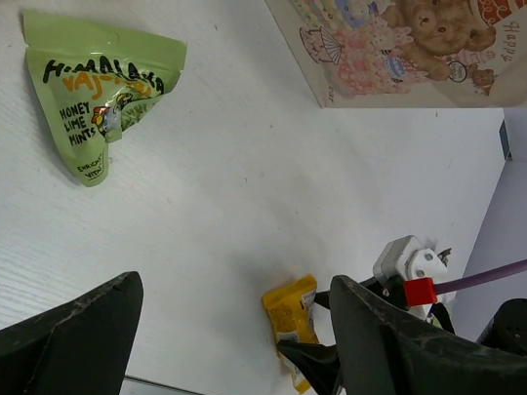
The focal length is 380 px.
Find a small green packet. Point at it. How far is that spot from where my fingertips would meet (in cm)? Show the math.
Where the fingertips would meet: at (233, 280), depth ≈ 14.9 cm
Small green packet: at (99, 98), depth ≈ 21.0 cm
Forward = object depth - fingertip depth = 21.0 - 14.9 = 6.1 cm
Right of the fingertips ≈ -7.6 cm
Down from the fingertips ≈ -9.4 cm
Straight-line distance = √(forward² + right² + down²) = √(6.1² + (-7.6)² + (-9.4)²) = 13.5 cm
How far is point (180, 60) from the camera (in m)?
0.238
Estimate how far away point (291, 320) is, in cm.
38.4
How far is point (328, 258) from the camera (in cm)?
45.3
